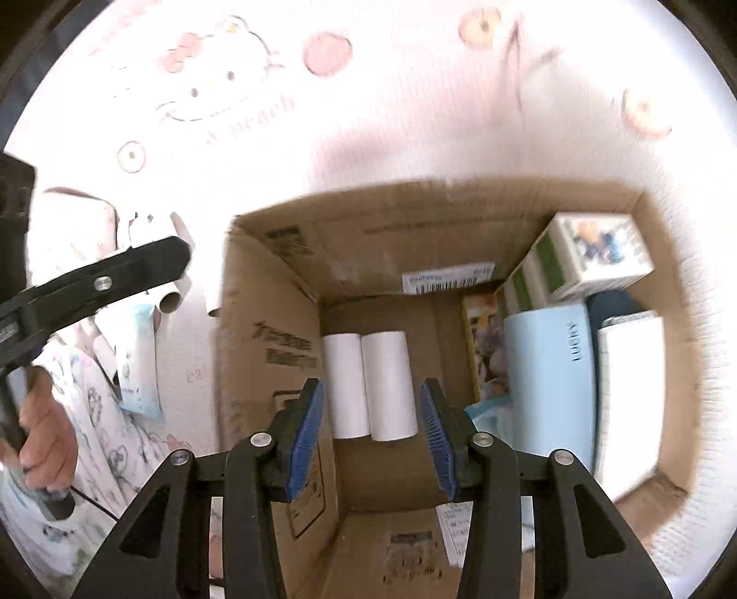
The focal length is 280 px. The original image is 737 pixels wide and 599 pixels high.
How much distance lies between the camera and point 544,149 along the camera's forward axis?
0.32m

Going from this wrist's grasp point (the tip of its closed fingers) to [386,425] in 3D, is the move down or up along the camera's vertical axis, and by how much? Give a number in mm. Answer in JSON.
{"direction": "down", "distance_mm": 77}

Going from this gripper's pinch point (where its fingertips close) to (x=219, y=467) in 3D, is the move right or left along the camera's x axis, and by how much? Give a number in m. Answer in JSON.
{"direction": "left", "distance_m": 0.045}

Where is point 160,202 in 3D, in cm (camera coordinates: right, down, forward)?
(-35.4, -17.6, 36.8)

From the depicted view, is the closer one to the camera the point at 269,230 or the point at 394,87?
the point at 269,230

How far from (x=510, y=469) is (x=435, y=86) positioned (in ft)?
1.47

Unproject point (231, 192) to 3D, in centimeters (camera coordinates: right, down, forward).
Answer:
(-21.0, -17.5, 37.9)

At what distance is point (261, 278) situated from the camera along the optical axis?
0.17 m

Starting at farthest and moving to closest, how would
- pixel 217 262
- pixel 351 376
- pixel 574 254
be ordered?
pixel 217 262 → pixel 351 376 → pixel 574 254

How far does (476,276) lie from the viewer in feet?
0.84

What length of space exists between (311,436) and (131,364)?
0.40m

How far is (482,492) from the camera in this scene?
6.0 cm

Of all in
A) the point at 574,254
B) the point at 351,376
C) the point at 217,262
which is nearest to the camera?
the point at 574,254

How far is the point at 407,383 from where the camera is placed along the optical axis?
10.29 inches

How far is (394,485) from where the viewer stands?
0.26m

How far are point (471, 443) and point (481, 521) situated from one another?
2.9 cm

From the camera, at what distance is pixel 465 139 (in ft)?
1.17

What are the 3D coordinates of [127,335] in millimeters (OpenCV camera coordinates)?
(-367, 46, 315)

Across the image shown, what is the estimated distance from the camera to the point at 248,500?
51mm

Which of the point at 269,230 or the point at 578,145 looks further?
the point at 578,145

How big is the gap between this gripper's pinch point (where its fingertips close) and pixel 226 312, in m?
0.08

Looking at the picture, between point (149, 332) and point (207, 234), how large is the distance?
17.3 cm

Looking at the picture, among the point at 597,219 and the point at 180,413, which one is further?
the point at 180,413

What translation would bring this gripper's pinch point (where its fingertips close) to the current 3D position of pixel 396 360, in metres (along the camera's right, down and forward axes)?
(0.027, 0.015, 0.133)

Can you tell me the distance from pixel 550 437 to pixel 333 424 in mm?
190

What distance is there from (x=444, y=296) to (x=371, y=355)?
0.353 ft

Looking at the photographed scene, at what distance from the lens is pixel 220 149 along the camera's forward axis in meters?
0.38
